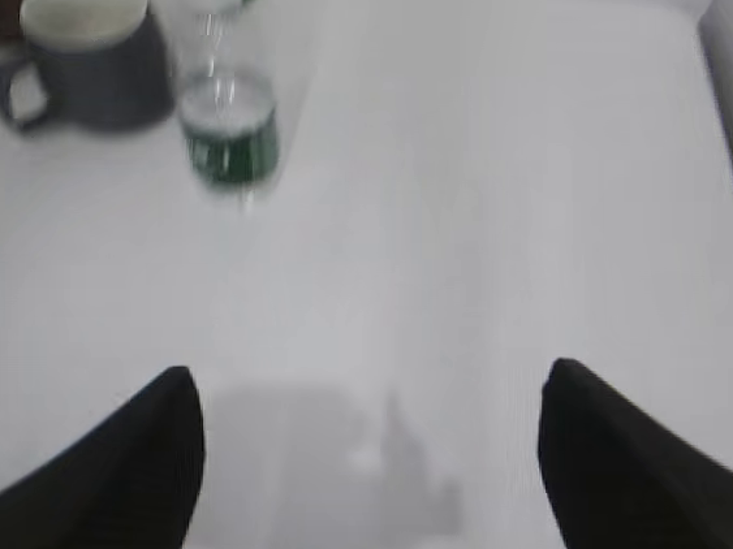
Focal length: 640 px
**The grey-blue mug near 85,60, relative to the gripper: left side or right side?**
It's left for the grey-blue mug near 85,60.

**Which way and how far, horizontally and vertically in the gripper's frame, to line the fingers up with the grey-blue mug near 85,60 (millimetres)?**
Go 163 millimetres left and 36 millimetres up.

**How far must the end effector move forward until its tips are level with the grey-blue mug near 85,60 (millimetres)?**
298 millimetres more.

